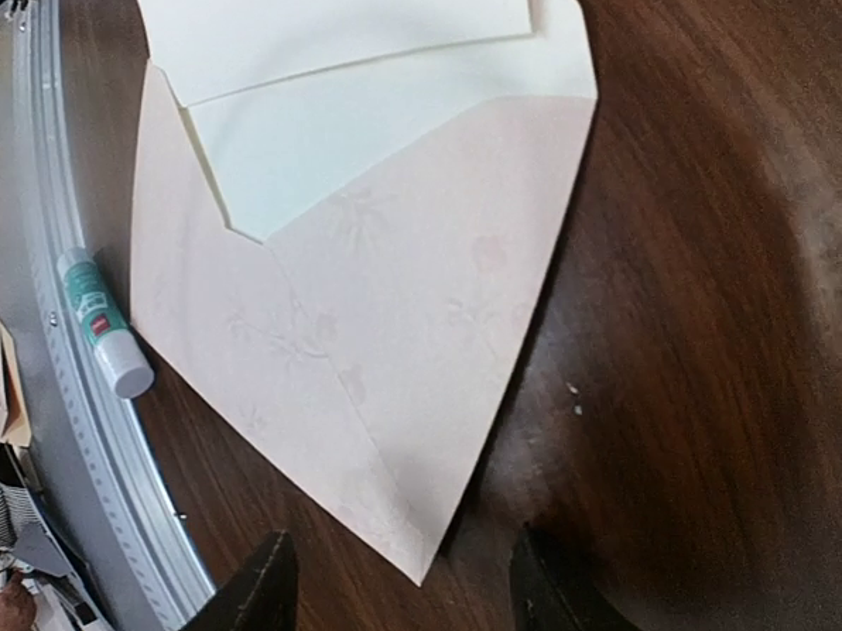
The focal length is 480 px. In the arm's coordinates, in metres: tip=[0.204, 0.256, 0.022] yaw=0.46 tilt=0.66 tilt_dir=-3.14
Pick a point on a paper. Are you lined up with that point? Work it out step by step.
Paper: at (230, 27)
Going straight down, the gripper lands at: (442, 521)
Offset right in the picture ≈ -0.065 m
Offset up in the picture ≈ 0.129 m
Picture right, in the arm's axes = (cos(yaw), sin(yaw)) = (cos(0.46), sin(0.46)) = (0.896, 0.444)
Picture up, in the arm's axes = (-sin(yaw), cos(yaw)) = (-0.444, 0.896)
Move = offset right * picture right + offset up * picture up = -0.065 * (0.896, 0.444) + 0.129 * (-0.444, 0.896) = (-0.116, 0.087) m
Target = tip + move = (0.204, 0.256) + (-0.116, 0.087) = (0.088, 0.343) m
Length of the move = sqrt((-0.116)^2 + 0.087^2) = 0.145 m
Lined up (within 0.02 m)? 0.145 >= 0.02, so no
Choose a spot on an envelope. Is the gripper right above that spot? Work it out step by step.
Envelope: at (353, 338)
Going straight down, the gripper lands at: (442, 521)
Offset right in the picture ≈ -0.024 m
Offset up in the picture ≈ 0.042 m
Picture right, in the arm's axes = (cos(yaw), sin(yaw)) = (cos(0.46), sin(0.46)) = (0.896, 0.444)
Picture up, in the arm's axes = (-sin(yaw), cos(yaw)) = (-0.444, 0.896)
Move = offset right * picture right + offset up * picture up = -0.024 * (0.896, 0.444) + 0.042 * (-0.444, 0.896) = (-0.040, 0.027) m
Target = tip + move = (0.204, 0.256) + (-0.040, 0.027) = (0.164, 0.283) m
Length of the move = sqrt((-0.040)^2 + 0.027^2) = 0.048 m
Lined up (within 0.02 m)? 0.048 >= 0.02, so no
